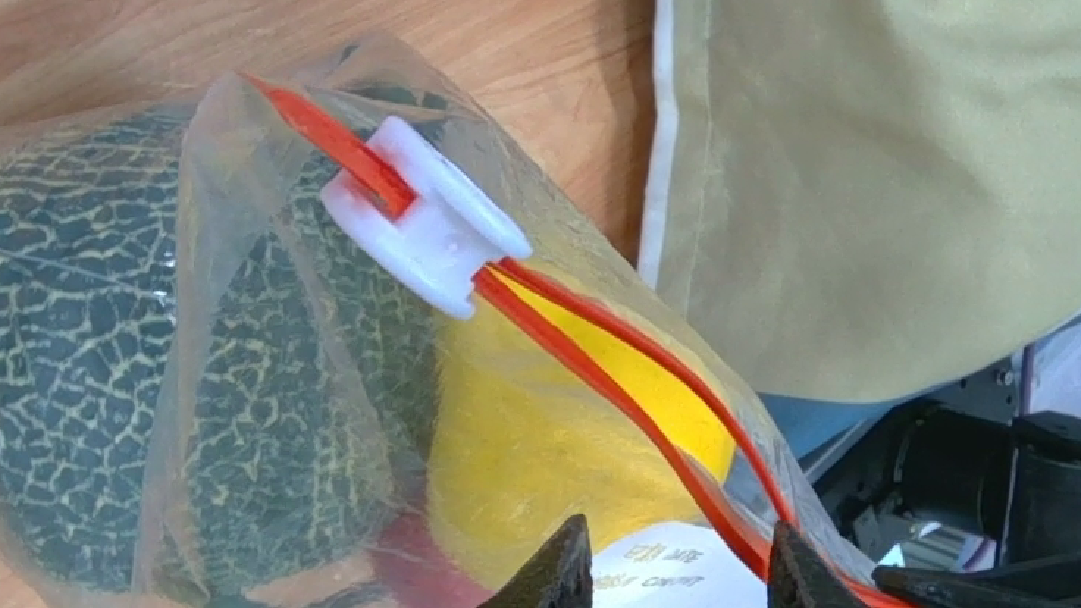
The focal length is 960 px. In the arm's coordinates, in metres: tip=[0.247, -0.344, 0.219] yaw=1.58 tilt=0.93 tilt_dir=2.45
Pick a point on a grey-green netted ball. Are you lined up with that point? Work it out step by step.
Grey-green netted ball: pixel (62, 359)
Going straight down, the gripper lands at: (253, 374)
Offset right in the image: about -0.066 m
Offset up in the image: about 0.024 m
Image right, in the arm's axes = (cos(yaw), sin(yaw)) = (cos(1.58), sin(1.58)) = (-0.009, 1.000)
Image up, in the arm's axes = (-sin(yaw), cos(yaw)) = (-1.000, -0.009)
Move = offset right * image right + offset up * image up = -0.066 * (-0.009, 1.000) + 0.024 * (-1.000, -0.009) = (-0.023, -0.066) m
Goal = tip + move = (0.247, -0.344) + (-0.023, -0.066) = (0.224, -0.410) m
Distance to move = sqrt((-0.023)^2 + (-0.066)^2) = 0.070 m
Lined up (within 0.02 m)? 0.070 >= 0.02, so no
